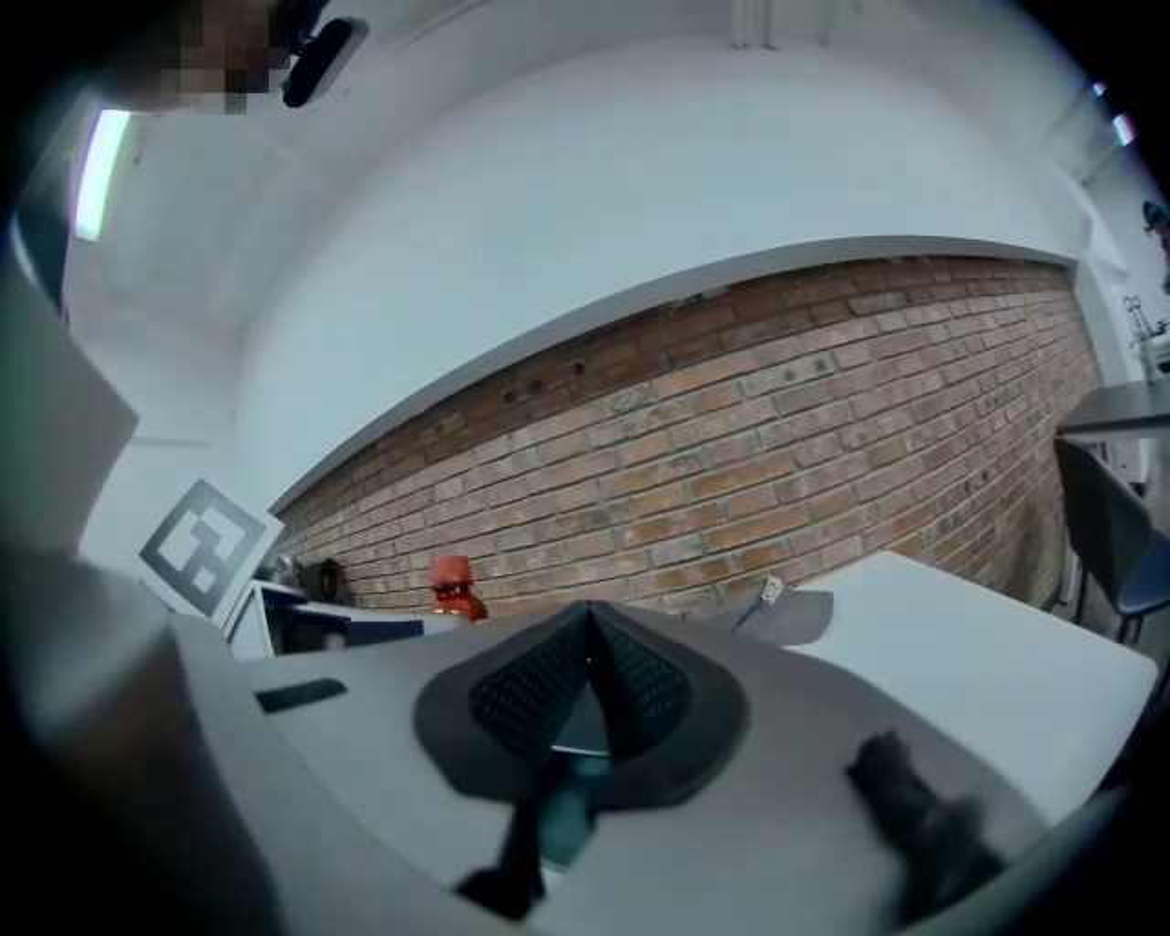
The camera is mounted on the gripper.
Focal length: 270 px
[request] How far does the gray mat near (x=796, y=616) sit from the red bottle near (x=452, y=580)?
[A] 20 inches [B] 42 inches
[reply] A
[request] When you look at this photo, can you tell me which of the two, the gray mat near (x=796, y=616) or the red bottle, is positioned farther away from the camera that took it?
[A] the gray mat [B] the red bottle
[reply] A
